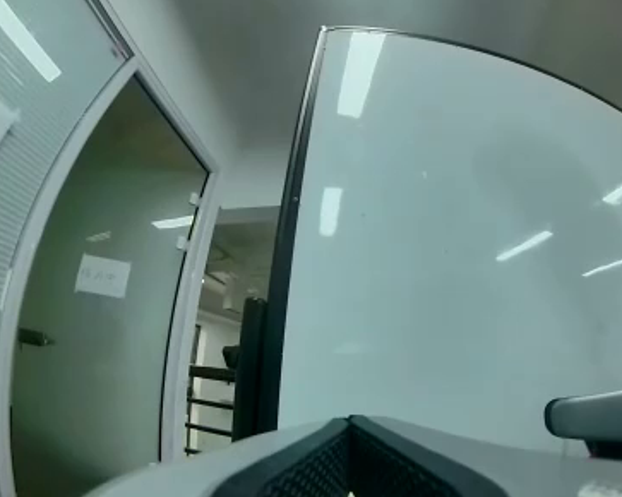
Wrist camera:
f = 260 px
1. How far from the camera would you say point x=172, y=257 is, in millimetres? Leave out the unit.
1520
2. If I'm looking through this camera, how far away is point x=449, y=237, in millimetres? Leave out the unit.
261
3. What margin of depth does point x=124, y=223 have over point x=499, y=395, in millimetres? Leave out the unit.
1027
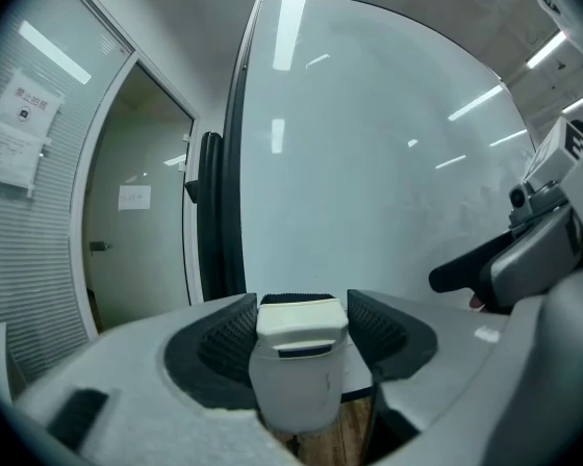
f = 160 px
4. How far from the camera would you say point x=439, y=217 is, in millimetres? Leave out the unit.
146
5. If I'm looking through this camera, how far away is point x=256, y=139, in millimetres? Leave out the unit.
141
